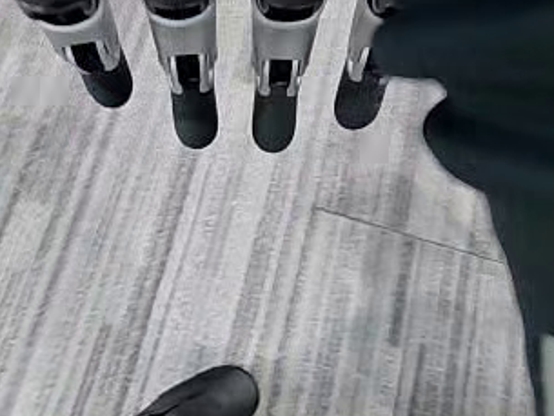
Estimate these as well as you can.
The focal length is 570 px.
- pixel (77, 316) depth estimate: 53 centimetres.
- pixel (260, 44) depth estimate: 15 centimetres.
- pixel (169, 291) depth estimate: 55 centimetres.
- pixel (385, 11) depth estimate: 9 centimetres.
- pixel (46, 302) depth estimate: 53 centimetres.
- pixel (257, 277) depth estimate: 57 centimetres.
